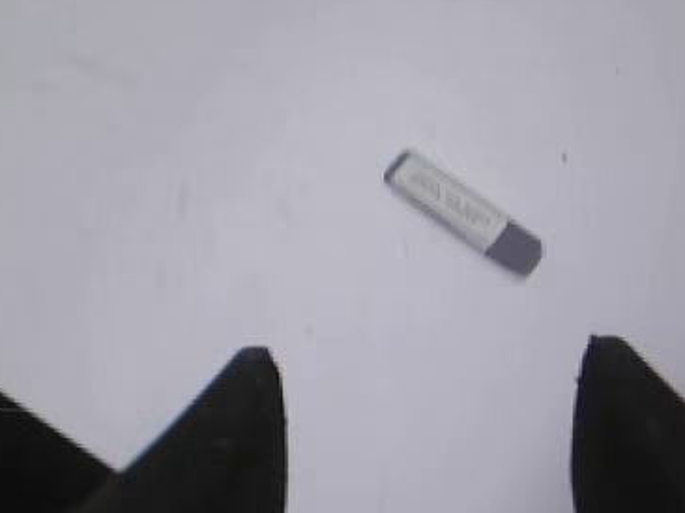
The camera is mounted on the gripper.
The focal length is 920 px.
The separation between the fingertips and the small grey block eraser measures 21.4 cm.
